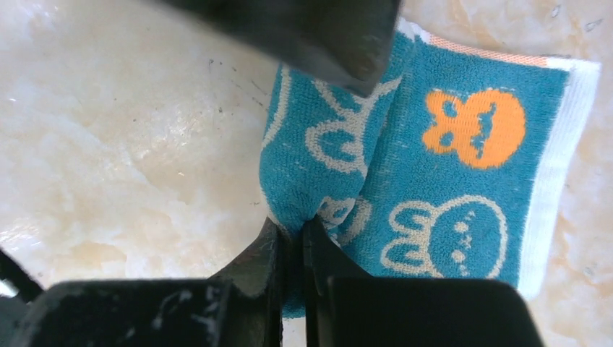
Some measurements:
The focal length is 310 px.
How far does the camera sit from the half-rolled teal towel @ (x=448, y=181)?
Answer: around 155 millimeters
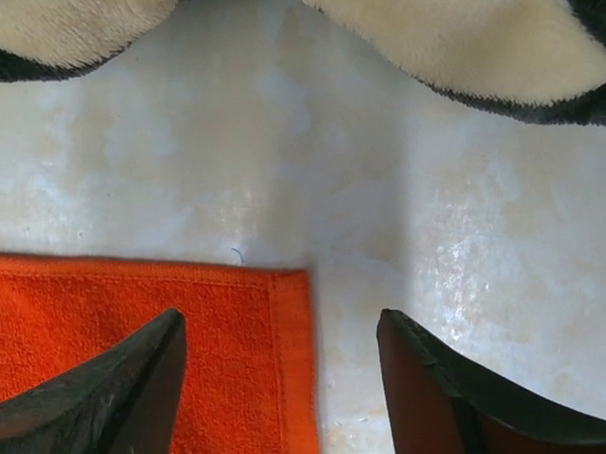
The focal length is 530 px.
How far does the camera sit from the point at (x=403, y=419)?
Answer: around 118 millimeters
